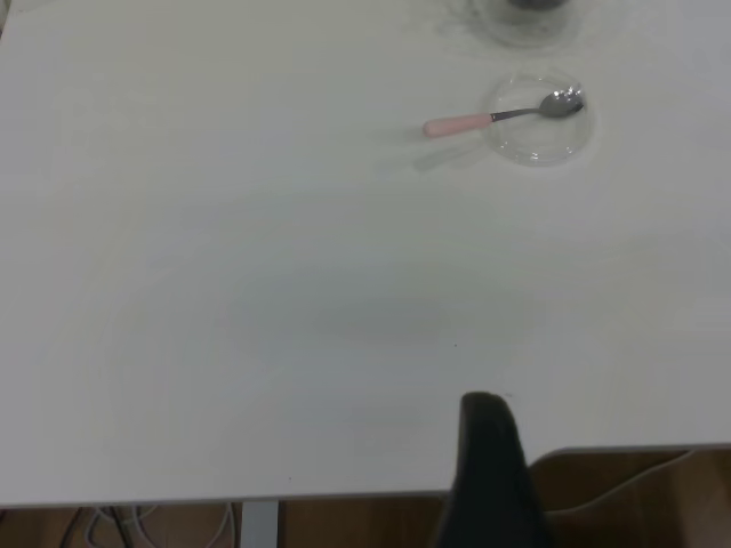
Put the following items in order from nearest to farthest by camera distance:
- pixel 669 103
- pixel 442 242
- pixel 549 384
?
pixel 549 384 < pixel 442 242 < pixel 669 103

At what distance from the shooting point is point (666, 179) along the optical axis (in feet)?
1.778

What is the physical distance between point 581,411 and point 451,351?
9.5cm

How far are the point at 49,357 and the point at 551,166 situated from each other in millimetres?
397

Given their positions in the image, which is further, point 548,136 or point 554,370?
point 548,136

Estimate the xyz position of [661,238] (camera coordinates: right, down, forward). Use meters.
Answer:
(0.213, -0.033, 0.522)

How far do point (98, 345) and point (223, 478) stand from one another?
0.133 m

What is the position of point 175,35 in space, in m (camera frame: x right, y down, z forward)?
(-0.172, -0.215, 0.614)

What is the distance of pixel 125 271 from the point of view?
520 millimetres

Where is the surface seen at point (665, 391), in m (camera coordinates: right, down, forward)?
(0.196, 0.073, 0.474)

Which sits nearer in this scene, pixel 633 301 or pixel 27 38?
pixel 633 301

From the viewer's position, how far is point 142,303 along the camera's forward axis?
1.671 ft

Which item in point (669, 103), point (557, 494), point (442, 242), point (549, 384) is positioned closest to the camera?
point (549, 384)

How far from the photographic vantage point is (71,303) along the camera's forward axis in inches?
20.11

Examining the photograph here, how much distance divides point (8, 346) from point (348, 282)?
243mm

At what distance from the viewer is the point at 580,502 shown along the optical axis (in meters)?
1.191

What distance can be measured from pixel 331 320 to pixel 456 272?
0.322 ft

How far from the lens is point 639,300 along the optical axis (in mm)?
502

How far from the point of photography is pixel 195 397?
479mm

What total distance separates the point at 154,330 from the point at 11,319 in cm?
10.4

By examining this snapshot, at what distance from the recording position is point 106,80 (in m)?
0.595

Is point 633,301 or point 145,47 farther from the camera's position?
point 145,47

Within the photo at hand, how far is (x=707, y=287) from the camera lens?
19.86 inches
